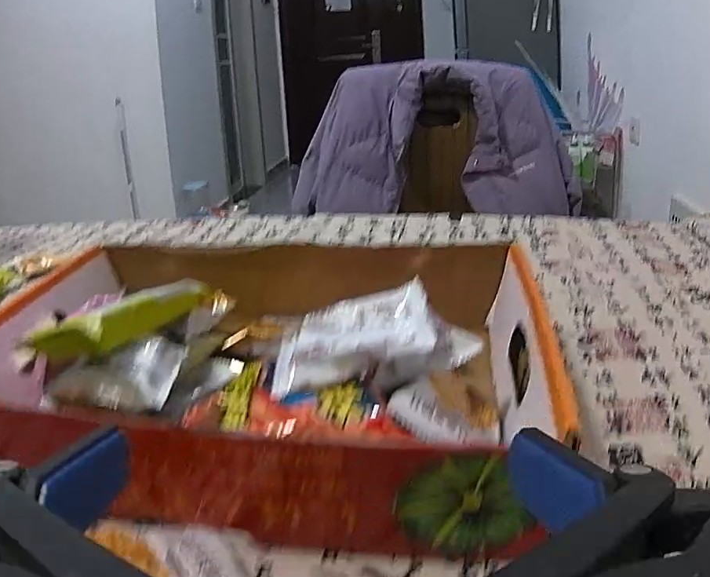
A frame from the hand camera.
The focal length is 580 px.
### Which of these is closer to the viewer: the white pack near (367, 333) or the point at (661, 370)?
The white pack near (367, 333) is closest.

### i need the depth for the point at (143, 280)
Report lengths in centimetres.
Around 44.7 centimetres.

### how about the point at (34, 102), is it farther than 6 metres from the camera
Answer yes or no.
no

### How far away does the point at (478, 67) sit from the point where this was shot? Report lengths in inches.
45.9 inches from the camera.

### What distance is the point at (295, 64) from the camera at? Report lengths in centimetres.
Its depth is about 453.6 centimetres.

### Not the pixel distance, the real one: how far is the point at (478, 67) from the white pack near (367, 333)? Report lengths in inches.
approx 41.3 inches

